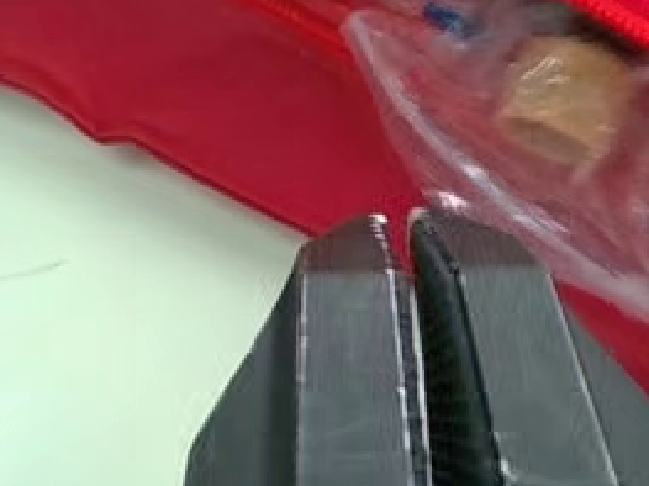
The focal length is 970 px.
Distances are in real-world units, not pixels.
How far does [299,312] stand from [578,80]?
98mm

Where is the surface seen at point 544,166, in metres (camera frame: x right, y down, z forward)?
(0.034, -0.012, 0.153)

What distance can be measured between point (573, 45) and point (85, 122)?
0.087 metres

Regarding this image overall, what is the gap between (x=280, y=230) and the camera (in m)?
0.168

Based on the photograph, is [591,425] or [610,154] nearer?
[591,425]

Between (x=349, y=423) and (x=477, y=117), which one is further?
(x=477, y=117)

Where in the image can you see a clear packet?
(541, 109)

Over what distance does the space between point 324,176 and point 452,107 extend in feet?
0.082

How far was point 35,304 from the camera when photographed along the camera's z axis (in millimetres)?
161

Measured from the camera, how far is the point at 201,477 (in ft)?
0.217

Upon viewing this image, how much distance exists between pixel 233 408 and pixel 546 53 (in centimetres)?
10.8

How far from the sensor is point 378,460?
63mm

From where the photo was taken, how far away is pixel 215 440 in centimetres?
6.8

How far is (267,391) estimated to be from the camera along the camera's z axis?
0.070 meters

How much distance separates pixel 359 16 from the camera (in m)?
0.167

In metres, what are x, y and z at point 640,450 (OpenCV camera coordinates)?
(0.021, 0.014, 0.066)

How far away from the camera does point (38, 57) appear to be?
180mm
